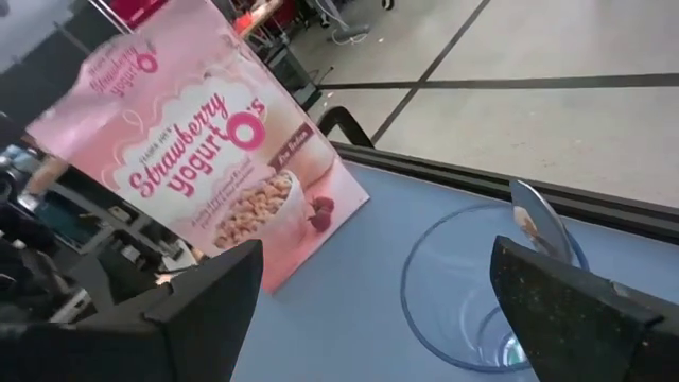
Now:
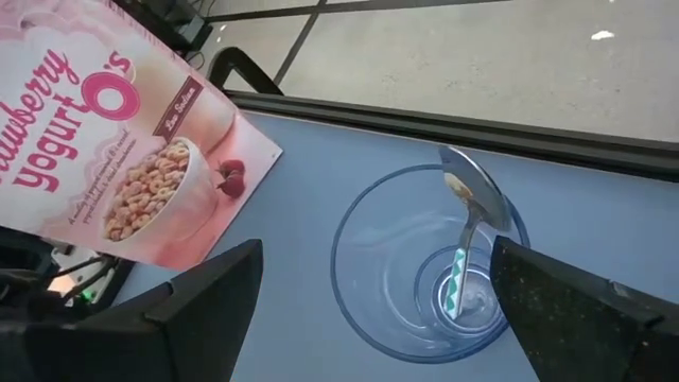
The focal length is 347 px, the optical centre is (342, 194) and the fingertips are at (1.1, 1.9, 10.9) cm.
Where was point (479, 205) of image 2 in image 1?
[542, 240]
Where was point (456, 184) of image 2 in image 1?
[522, 217]
